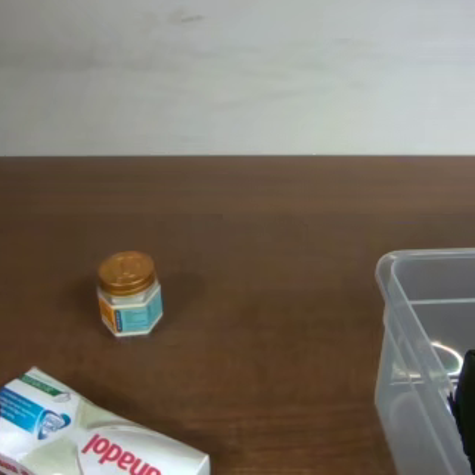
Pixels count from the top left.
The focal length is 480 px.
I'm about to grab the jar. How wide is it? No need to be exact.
About 43 mm
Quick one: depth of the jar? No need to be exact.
About 324 mm
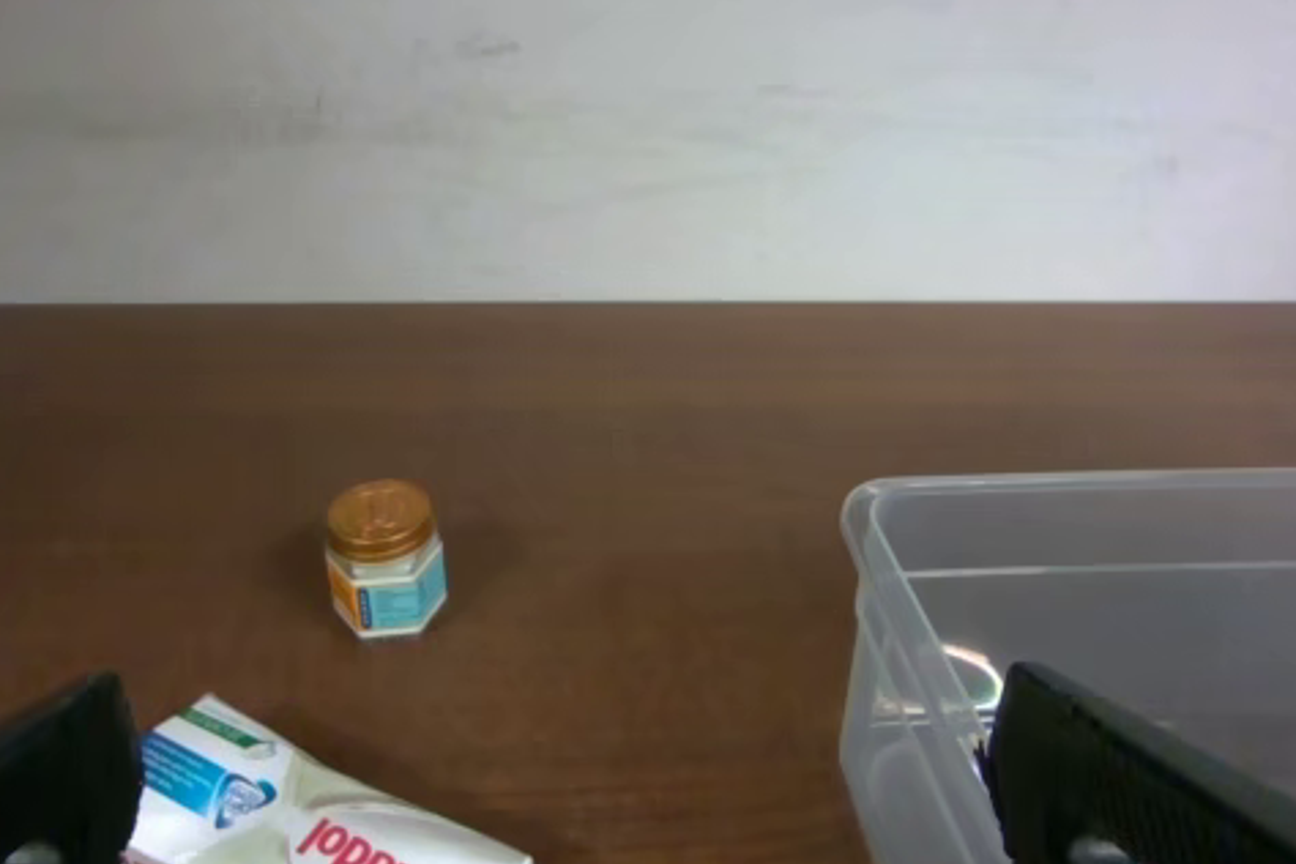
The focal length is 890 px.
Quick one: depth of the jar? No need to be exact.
About 324 mm
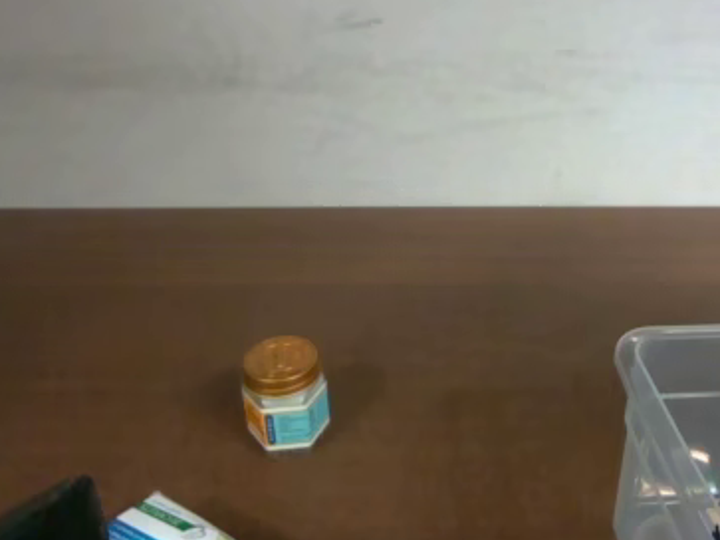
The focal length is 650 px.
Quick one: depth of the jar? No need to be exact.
About 324 mm
